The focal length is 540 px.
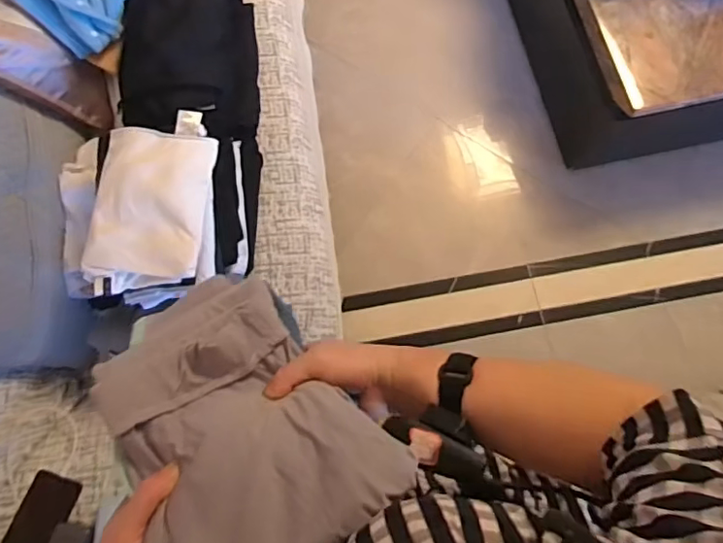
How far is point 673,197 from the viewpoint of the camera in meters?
1.567

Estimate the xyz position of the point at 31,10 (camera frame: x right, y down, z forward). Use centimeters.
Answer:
(-62.4, -49.5, 96.7)

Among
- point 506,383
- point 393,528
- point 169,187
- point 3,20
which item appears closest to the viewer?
point 393,528

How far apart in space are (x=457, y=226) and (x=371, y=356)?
110.0 centimetres

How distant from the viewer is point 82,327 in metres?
0.997

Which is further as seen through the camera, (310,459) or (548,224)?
(548,224)

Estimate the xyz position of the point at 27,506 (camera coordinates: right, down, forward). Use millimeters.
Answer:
(-507, 349, 872)

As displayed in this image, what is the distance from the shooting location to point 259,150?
1.119 m

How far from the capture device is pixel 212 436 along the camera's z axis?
1.509 feet

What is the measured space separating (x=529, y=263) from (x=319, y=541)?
4.025 ft

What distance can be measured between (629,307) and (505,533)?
1.365 m

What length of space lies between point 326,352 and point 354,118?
3.983 feet

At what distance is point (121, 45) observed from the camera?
102.3 cm

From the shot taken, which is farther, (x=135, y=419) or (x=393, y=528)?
(x=135, y=419)

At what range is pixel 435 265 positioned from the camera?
1503 millimetres

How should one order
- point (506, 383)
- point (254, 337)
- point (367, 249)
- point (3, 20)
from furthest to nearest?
point (367, 249), point (3, 20), point (254, 337), point (506, 383)

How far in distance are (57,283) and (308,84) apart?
786 millimetres

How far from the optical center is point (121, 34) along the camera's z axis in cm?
100.1

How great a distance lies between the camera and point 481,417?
1.425ft

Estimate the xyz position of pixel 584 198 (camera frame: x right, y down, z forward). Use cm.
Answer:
(64.4, -21.8, 155.4)

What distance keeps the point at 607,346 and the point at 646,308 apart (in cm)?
16.4

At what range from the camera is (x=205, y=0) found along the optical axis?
1.033 m

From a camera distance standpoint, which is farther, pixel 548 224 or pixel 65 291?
pixel 548 224
